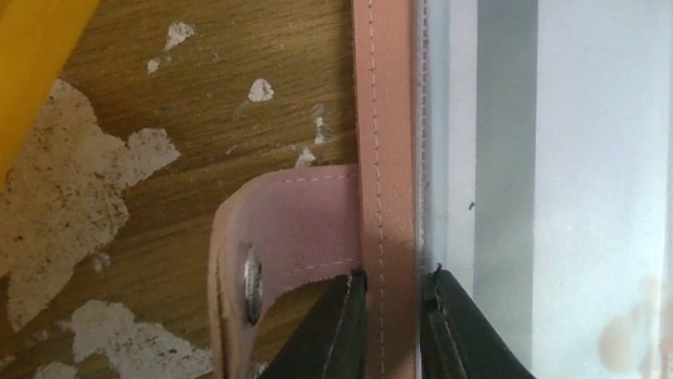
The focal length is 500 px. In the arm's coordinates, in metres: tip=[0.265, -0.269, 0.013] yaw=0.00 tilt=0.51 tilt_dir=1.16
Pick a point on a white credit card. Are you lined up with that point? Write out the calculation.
White credit card: at (555, 188)
Spot straight below the gripper: (392, 305)
Gap right in the image ≈ 0.033 m
Gap up in the image ≈ 0.022 m
Image right, in the arm's axes = (cos(yaw), sin(yaw)) = (cos(0.00), sin(0.00)) = (1.000, 0.000)
Image up, in the arm's axes = (-sin(yaw), cos(yaw)) = (0.000, 1.000)
Move = gap right × image right + gap up × image up = 0.033 × (1.000, 0.000) + 0.022 × (0.000, 1.000) = (0.033, 0.022) m
New position = tip + move = (0.265, -0.269) + (0.033, 0.022) = (0.298, -0.247) m
Length of the move = √(0.033² + 0.022²) = 0.040 m
Lined up (within 0.02 m)? 0.040 ≥ 0.02, so no
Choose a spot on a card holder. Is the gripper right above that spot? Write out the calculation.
Card holder: at (389, 137)
Spot straight below the gripper: (392, 305)
Gap right in the image ≈ -0.001 m
Gap up in the image ≈ 0.033 m
Image right, in the arm's axes = (cos(yaw), sin(yaw)) = (cos(0.00), sin(0.00)) = (1.000, 0.000)
Image up, in the arm's axes = (-sin(yaw), cos(yaw)) = (0.000, 1.000)
Move = gap right × image right + gap up × image up = -0.001 × (1.000, 0.000) + 0.033 × (0.000, 1.000) = (-0.001, 0.033) m
New position = tip + move = (0.265, -0.269) + (-0.001, 0.033) = (0.264, -0.236) m
Length of the move = √((-0.001)² + 0.033²) = 0.033 m
Lined up (within 0.02 m)? 0.033 ≥ 0.02, so no
